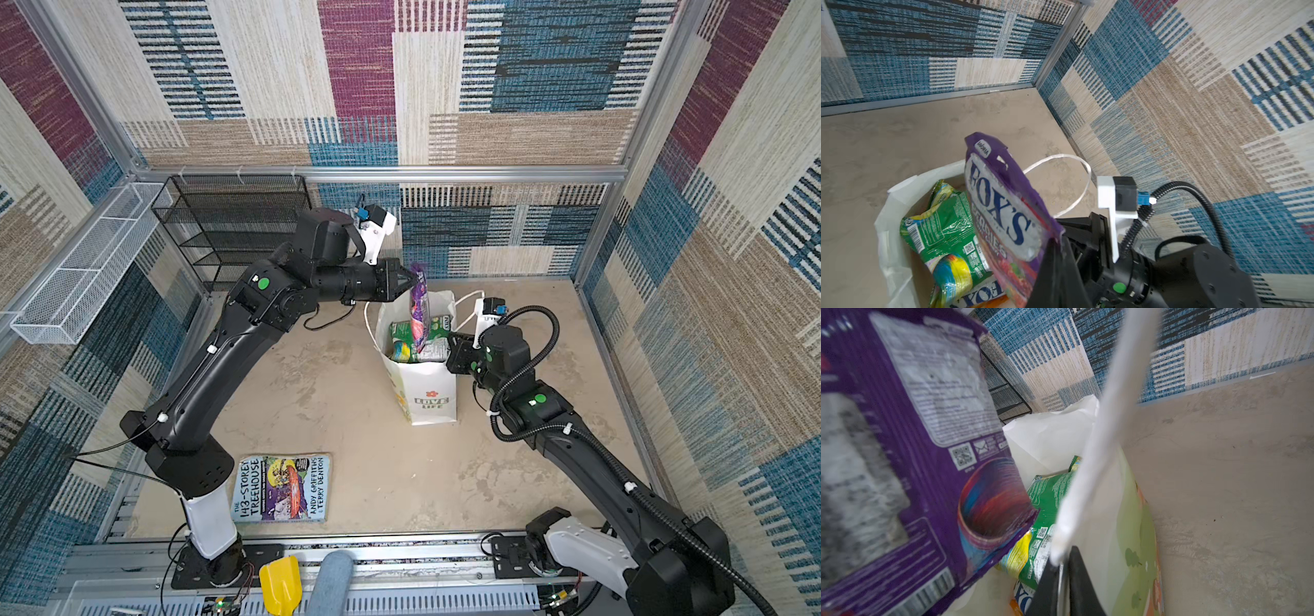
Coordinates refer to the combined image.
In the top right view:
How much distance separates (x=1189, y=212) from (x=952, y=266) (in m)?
0.646

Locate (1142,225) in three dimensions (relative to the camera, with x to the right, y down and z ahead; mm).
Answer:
(104, 89, 212)

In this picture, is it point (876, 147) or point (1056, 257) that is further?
point (876, 147)

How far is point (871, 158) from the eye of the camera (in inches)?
14.85

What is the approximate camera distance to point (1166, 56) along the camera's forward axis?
465mm

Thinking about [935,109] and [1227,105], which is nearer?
[1227,105]

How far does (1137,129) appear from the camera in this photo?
57.7 cm

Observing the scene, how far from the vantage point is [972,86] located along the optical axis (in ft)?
2.006

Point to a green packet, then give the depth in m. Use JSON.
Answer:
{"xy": [941, 226], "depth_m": 0.242}

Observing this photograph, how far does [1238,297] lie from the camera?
0.157 metres

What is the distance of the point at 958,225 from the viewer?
0.818ft

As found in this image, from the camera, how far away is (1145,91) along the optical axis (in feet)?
1.728

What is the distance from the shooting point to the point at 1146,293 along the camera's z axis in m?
0.207

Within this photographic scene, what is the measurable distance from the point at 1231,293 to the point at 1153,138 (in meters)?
0.448

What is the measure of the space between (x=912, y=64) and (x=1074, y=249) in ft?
1.778

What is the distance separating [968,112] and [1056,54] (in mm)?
395

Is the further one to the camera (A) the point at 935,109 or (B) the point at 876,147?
(A) the point at 935,109

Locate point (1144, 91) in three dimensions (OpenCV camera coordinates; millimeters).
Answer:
(265, -164, 530)
